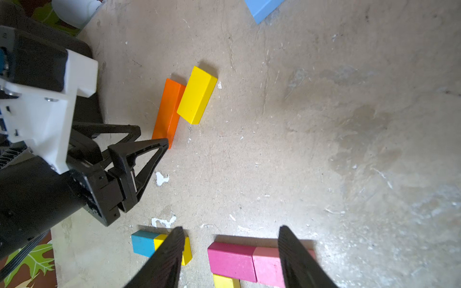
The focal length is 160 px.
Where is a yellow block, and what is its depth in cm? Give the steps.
Location: (202, 82)
Edges: (185, 119), (206, 72)
Size in pixels = sqrt((206 - 185)**2 + (119 - 72)**2) = 51 px
Actual size ~ 5.9 cm
Depth = focal length * actual size / size in pixels = 160 * 5.9 / 51 = 18.5 cm
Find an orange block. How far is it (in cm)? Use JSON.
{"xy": [173, 91], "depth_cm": 21.7}
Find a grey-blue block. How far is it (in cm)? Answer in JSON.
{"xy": [143, 238], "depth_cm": 26.2}
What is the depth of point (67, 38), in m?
0.304
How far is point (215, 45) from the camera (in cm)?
20.0
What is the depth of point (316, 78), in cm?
15.0
